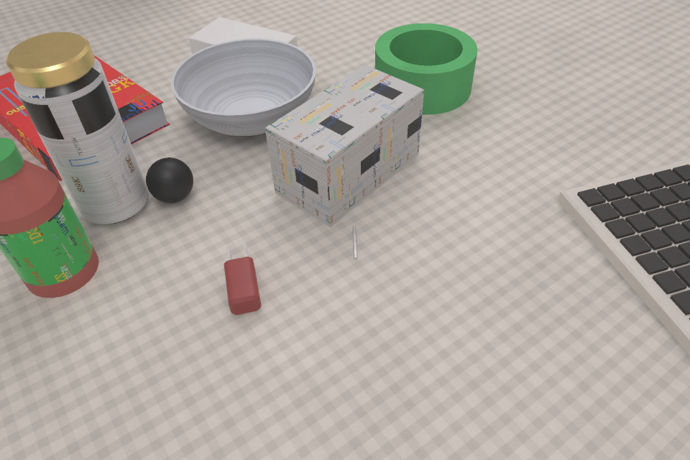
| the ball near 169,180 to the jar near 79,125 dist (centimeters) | 8.6 |
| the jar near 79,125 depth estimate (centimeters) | 40.4 |
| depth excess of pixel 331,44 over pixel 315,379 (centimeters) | 31.6 |
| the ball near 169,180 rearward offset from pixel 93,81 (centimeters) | 7.2 |
